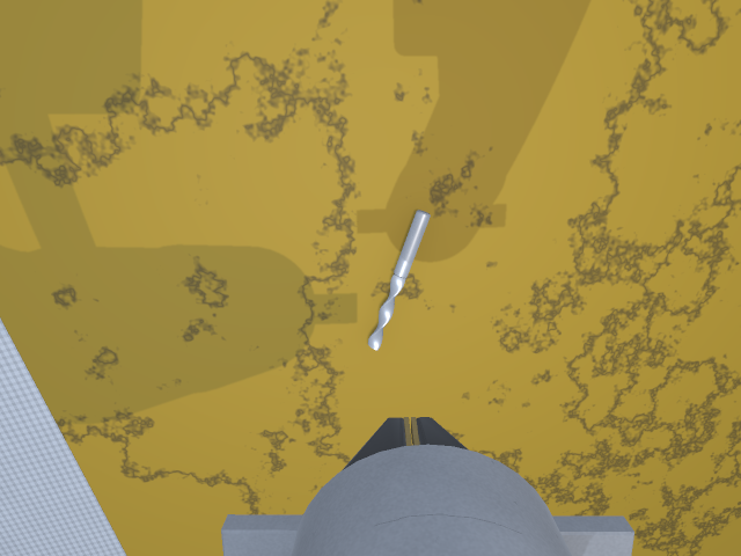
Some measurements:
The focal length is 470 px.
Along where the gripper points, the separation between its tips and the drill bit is 18.2 cm.
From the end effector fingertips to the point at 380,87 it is 22.7 cm.
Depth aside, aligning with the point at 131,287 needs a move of 19.2 cm left and 0.5 cm up.
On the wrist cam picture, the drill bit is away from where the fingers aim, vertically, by 1.4 cm up.
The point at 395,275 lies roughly 18.5 cm from the fingertips.
